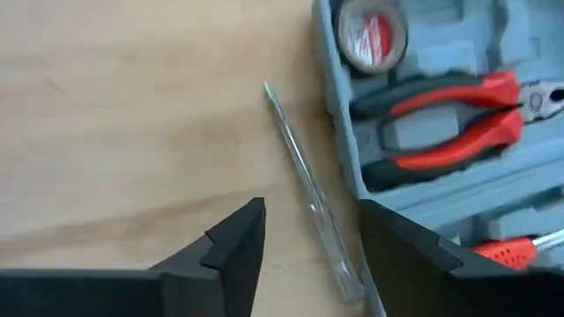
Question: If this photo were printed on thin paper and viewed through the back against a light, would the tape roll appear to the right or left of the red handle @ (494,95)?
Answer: Right.

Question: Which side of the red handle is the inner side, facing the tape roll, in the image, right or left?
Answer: Left.

